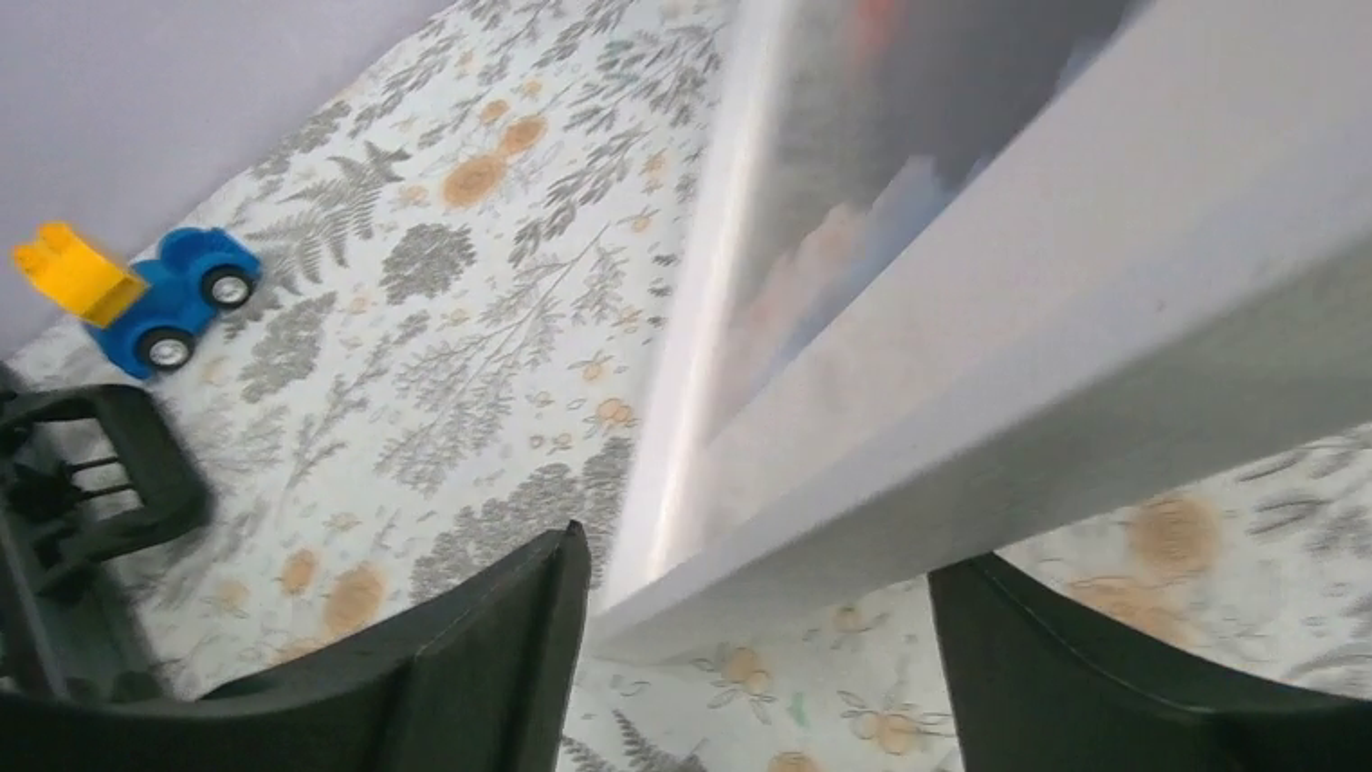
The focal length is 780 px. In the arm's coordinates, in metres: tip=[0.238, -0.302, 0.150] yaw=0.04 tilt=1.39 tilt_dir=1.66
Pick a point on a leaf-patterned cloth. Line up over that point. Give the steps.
Leaf-patterned cloth: at (406, 404)
Going straight down, the gripper lands at: (866, 684)
Error right in the picture: about -0.221 m
Error up in the picture: about 0.146 m
Picture right, in the arm's axes = (cos(yaw), sin(yaw)) = (cos(0.04), sin(0.04)) = (0.999, 0.040)
Picture up, in the arm's axes = (-sin(yaw), cos(yaw)) = (-0.040, 0.999)
Move = error right * picture right + error up * picture up = -0.221 * (0.999, 0.040) + 0.146 * (-0.040, 0.999) = (-0.227, 0.137) m
Goal = tip + move = (0.238, -0.302) + (-0.227, 0.137) = (0.011, -0.165) m
Length of the move = sqrt((-0.227)^2 + 0.137^2) = 0.265 m
Lined up to begin with (within 0.02 m)? 0.265 >= 0.02, so no
